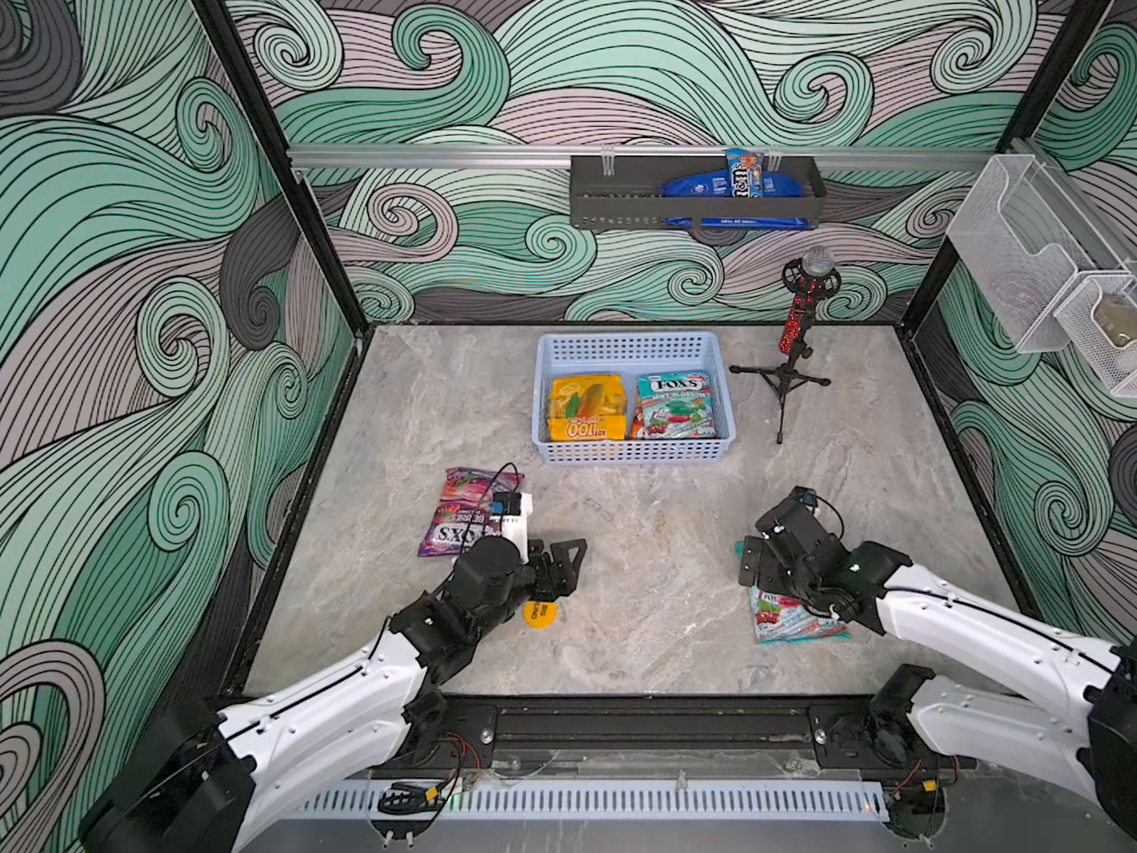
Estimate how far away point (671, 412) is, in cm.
103.1
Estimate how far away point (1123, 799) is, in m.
0.427
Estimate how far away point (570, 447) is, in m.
0.968
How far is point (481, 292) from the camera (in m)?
1.236
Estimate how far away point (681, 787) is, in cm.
71.3
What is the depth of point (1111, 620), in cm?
78.5
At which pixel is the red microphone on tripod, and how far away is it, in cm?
(815, 274), 96.1 cm
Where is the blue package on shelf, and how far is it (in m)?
(694, 184), 0.950 m
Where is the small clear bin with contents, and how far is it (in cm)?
(1130, 345), 65.2 cm
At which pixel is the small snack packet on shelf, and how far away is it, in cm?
(746, 165), 92.9 cm
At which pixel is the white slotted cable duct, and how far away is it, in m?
(856, 801), 0.707 m
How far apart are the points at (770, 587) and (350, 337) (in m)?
0.987
